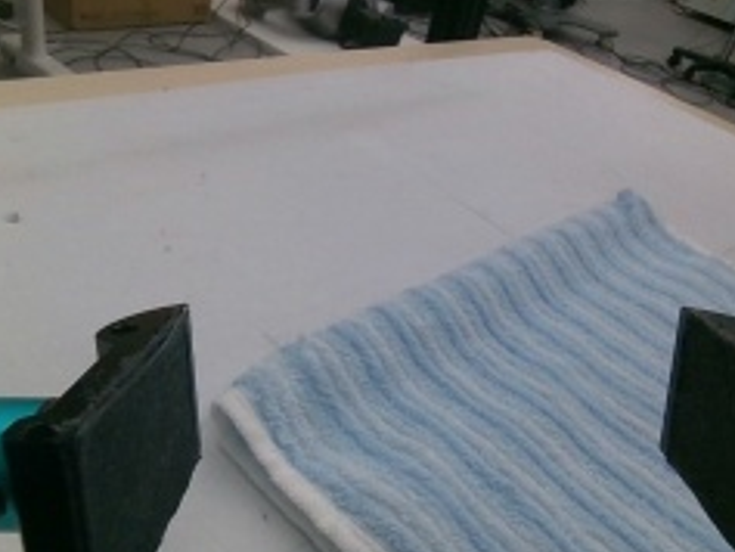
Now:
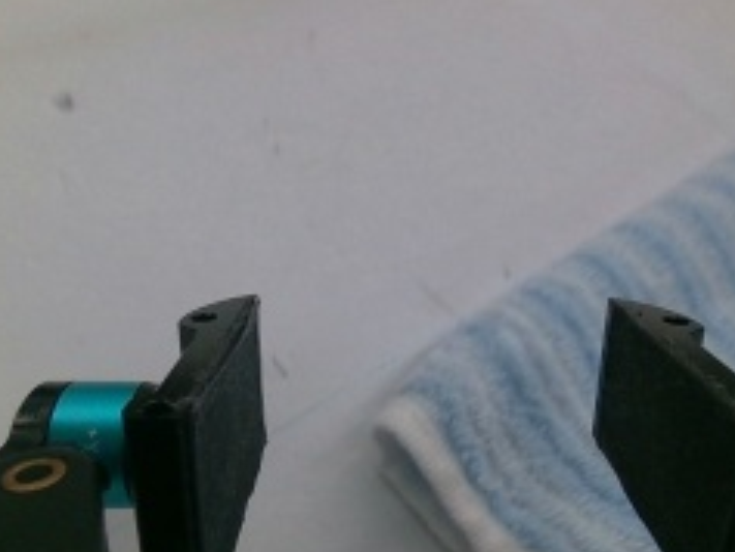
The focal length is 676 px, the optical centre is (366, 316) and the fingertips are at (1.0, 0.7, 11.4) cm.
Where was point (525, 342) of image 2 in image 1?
[321, 356]
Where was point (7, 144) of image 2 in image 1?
out of view
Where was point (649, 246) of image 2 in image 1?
[420, 301]
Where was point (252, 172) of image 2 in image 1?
[149, 262]
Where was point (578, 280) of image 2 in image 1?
[363, 320]
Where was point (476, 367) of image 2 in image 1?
[283, 370]
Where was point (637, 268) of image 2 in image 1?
[409, 314]
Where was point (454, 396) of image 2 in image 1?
[265, 386]
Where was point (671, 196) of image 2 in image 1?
[449, 273]
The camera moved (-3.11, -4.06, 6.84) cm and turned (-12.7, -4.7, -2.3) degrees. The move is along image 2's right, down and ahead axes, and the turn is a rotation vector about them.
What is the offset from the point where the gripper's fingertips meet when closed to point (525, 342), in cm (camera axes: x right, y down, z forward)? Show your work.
Match in image 1: (321, 356)
Lens distortion: small
Corrected for the turn = (321, 356) rotated by (12.7, 4.7, 2.3) degrees = (378, 204)
Parallax in x = 378 - 525 = -147 px
Pixels from centre = 378 - 366 = 12 px
Depth = (focal length × move right - pixels from centre × move ahead) / parallax = (676 × (-3.11) - 12 × 6.84) / (-147) = (-2102.36 - 82.08) / (-147) = -2184.44 / (-147) = 14.9 cm
Right of the camera = (x - centre x) × depth / focal length = (525 - 366) × 14.9 / 676 = 3.5 cm
Down from the camera = (y - centre y) × depth / focal length = (342 - 316) × 14.9 / 676 = 0.6 cm
From the fingertips = (right, down, depth) - fingertips = (3.5, 0.6, 14.9) - (1.0, 0.7, 11.4) = (2.5, -0.1, 3.5) cm
If I closed now, would that point be between the fingertips? no
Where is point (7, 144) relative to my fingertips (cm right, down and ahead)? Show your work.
Match in image 1: out of view, so can't triangulate
Estimated depth ≈ 16.9 cm
Right of the camera ≈ -9.1 cm
Down from the camera ≈ -4.4 cm
From the fingertips = (right, down, depth) - fingertips = (-9.1, -4.4, 16.9) - (1.0, 0.7, 11.4) = (-10.1, -5.1, 5.5) cm
If I closed now, would that point be between the fingertips? no
